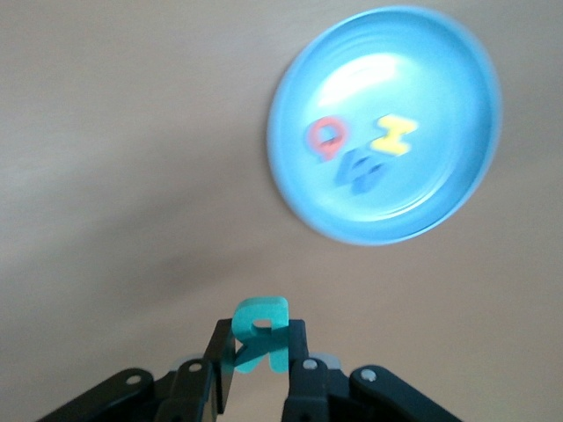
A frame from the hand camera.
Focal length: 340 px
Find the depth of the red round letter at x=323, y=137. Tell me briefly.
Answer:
It's roughly 11.9 inches from the lens.
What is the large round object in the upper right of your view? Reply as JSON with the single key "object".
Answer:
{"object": "plate"}
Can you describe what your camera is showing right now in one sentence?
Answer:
My black gripper is holding a teal letter above a plain greyish-brown surface, where a blue plate holds a red, a yellow and a blue letter.
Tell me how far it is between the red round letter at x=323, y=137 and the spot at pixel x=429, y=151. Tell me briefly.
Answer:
roughly 4.0 inches
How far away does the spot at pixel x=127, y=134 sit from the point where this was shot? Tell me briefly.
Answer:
11.6 inches.
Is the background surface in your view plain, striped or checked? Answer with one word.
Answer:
plain
